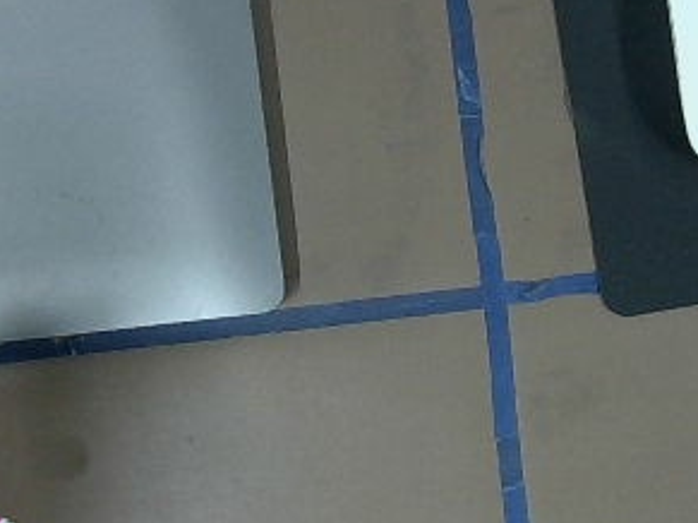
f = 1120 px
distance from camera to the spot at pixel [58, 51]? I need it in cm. Maybe 48.4cm.
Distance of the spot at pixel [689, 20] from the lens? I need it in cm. Approximately 44.6cm.
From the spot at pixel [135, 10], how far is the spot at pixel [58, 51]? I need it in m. Best guess: 0.036m.
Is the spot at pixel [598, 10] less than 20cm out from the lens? No
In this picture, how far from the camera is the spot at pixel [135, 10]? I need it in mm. Somewhere near 481mm.
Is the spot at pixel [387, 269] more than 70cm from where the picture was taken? No
